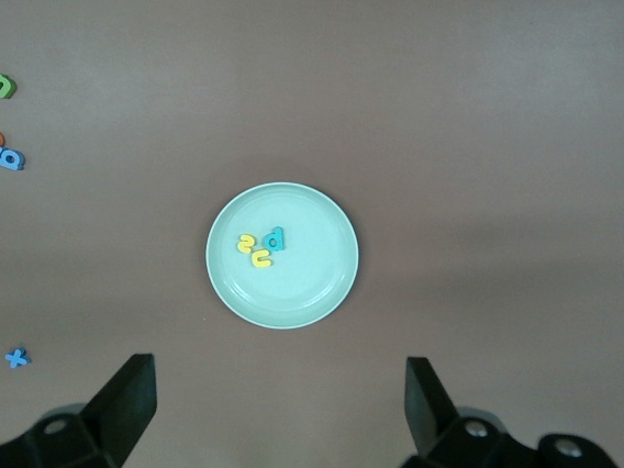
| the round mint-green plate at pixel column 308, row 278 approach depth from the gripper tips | 0.41 metres |
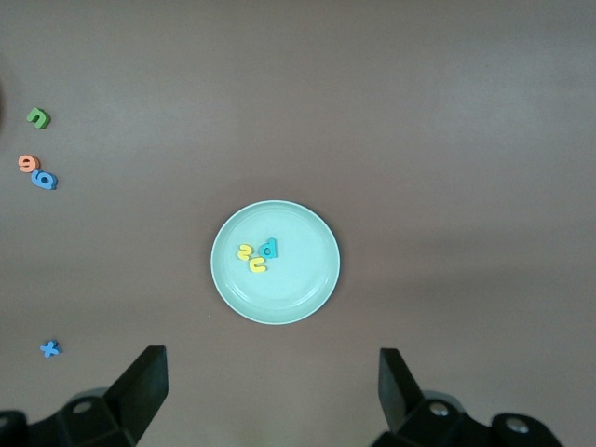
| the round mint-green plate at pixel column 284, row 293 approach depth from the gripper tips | 0.41 metres |
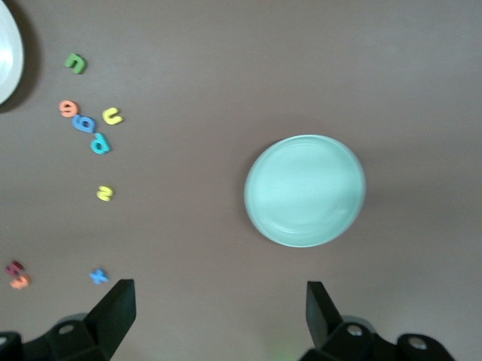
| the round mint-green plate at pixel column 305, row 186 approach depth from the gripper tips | 0.34 metres |
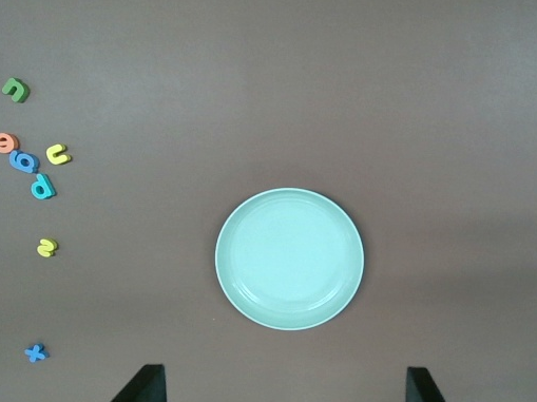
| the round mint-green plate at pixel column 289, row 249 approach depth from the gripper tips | 0.40 metres |
